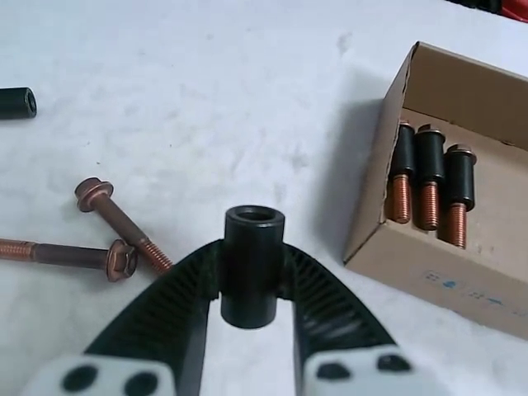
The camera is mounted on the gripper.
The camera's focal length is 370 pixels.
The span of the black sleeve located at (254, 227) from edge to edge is 2.1 centimeters.
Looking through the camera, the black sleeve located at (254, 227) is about 11.6 centimeters away.
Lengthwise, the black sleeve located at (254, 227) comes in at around 4.2 centimeters.
